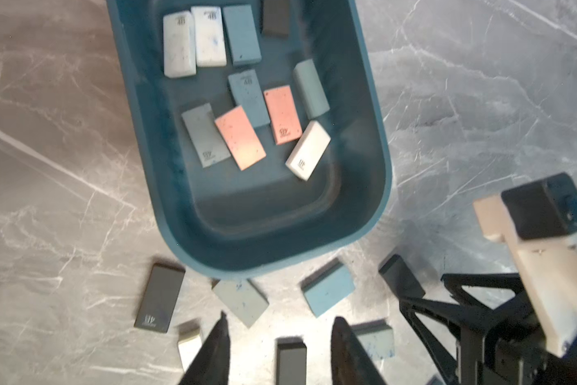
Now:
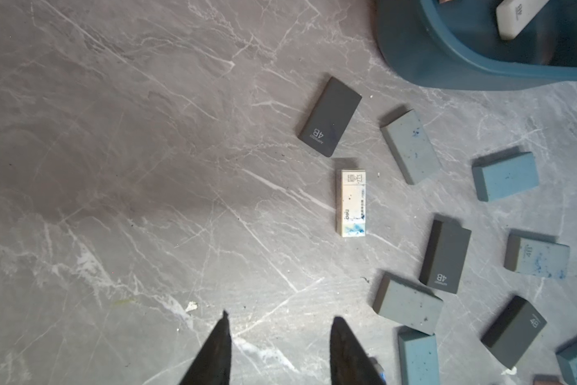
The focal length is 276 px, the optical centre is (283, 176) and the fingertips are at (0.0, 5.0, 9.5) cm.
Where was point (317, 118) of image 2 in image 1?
[146, 304]
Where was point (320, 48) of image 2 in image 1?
[142, 236]
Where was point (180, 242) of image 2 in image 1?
out of view
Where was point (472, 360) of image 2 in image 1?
out of view
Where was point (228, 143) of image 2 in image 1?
[70, 349]
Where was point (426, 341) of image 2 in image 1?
out of view
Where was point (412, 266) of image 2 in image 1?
out of view
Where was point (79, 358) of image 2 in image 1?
out of view
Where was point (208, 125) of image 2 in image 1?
[47, 341]
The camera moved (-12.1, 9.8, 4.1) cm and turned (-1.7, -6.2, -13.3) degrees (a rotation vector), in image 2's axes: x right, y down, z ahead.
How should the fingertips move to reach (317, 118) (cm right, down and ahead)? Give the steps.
In image 1: (146, 304)
Lens distortion: small
Corrected for the turn = (146, 304) rotated by (1.7, 6.2, 13.3) degrees = (160, 259)
Disparity in x = 160 - 317 = -157 px
Pixels from centre = 160 - 283 = -123 px
Depth = (focal length * move right - pixels from centre * move ahead) / disparity = (276 * (-12.1) - (-123) * 4.1) / (-157) = (-3339.6 - (-504.3)) / (-157) = -2835.3 / (-157) = 18.1 cm
Right of the camera: about 2.3 cm
Down from the camera: about -3.6 cm
From the fingertips = (right, down, depth) - fingertips = (2.3, -3.6, 18.1) - (0.0, 5.0, 9.5) = (2.3, -8.6, 8.6) cm
Would closing now pinch that exact spot? no
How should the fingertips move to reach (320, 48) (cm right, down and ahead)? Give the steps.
In image 1: (142, 236)
Lens distortion: small
Corrected for the turn = (142, 236) rotated by (1.7, 6.2, 13.3) degrees = (170, 196)
Disparity in x = 170 - 320 = -150 px
Pixels from centre = 170 - 283 = -113 px
Depth = (focal length * move right - pixels from centre * move ahead) / disparity = (276 * (-12.1) - (-113) * 4.1) / (-150) = (-3339.6 - (-463.3)) / (-150) = -2876.3 / (-150) = 19.2 cm
Right of the camera: about 2.6 cm
Down from the camera: about -8.4 cm
From the fingertips = (right, down, depth) - fingertips = (2.6, -8.4, 19.2) - (0.0, 5.0, 9.5) = (2.6, -13.4, 9.7) cm
Would closing now pinch that exact spot? no
